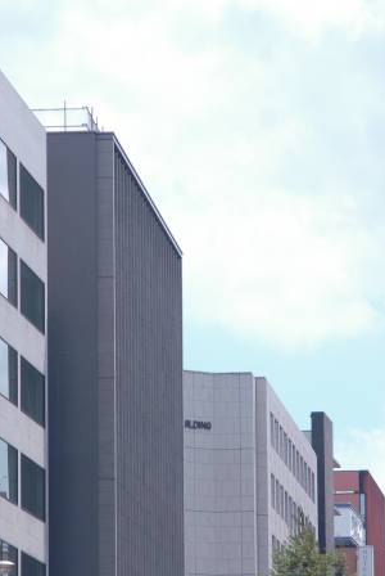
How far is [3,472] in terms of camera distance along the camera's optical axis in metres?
71.8

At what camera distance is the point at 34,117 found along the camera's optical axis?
79603 millimetres

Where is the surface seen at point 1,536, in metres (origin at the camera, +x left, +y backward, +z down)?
(6.49, -70.83, 8.45)

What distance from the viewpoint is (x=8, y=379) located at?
7314cm

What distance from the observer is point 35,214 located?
78.9 m

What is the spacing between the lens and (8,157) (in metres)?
74.4

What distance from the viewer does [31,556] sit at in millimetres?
75596

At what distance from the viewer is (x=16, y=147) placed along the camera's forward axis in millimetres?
75720

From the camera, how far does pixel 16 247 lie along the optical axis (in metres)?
74.9

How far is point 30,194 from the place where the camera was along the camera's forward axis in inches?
3072
